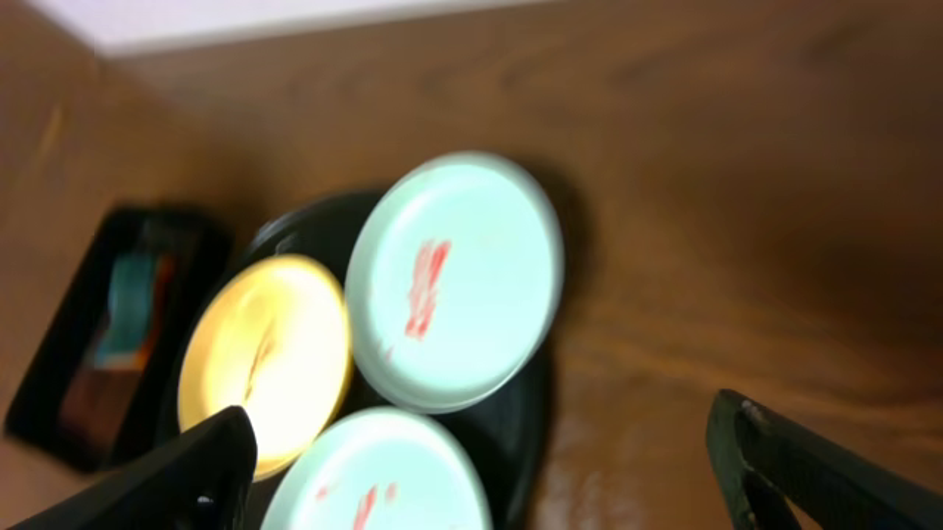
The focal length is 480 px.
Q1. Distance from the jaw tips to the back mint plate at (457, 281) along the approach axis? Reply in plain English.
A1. Along the tool axis, the back mint plate at (457, 281) sits beyond the tool tip by 25.1 cm.

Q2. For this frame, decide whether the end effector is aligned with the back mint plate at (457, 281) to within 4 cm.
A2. No.

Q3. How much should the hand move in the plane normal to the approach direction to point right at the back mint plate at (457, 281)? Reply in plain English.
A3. To center the back mint plate at (457, 281) on the tool axis, the gripper moves 0.9 cm left and 9.2 cm down.

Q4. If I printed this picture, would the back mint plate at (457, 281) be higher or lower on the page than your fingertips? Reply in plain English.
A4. In the picture, the back mint plate at (457, 281) appears higher than the fingertips.

